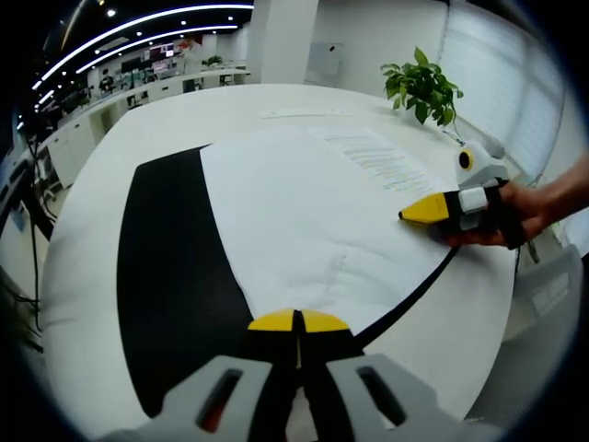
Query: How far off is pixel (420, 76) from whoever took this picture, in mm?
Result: Approx. 532 mm
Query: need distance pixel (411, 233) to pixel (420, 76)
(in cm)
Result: Approx. 83.4 cm
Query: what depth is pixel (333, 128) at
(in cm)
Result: Approx. 36.0 cm
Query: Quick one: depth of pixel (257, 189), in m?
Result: Approx. 0.204 m
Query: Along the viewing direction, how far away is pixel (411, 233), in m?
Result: Approx. 0.182 m
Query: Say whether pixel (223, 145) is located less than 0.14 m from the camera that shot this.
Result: No
